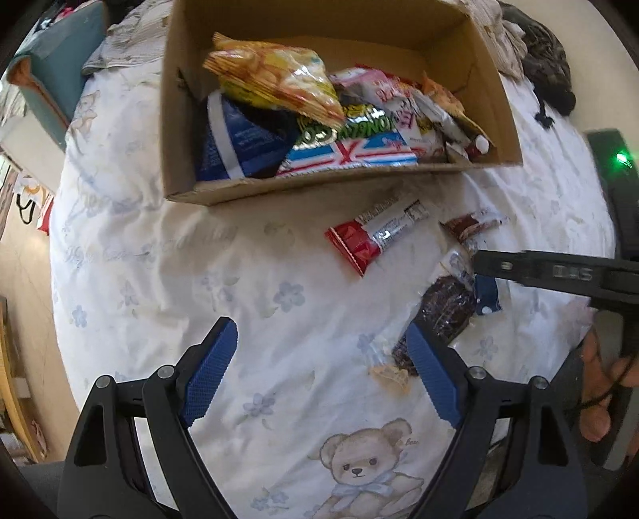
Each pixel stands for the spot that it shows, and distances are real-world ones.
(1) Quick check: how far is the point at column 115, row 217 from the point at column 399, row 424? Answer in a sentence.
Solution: It's about 0.309 meters.
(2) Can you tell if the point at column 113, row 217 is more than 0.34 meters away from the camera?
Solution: No
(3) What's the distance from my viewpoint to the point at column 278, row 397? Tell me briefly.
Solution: Close to 0.153 meters.
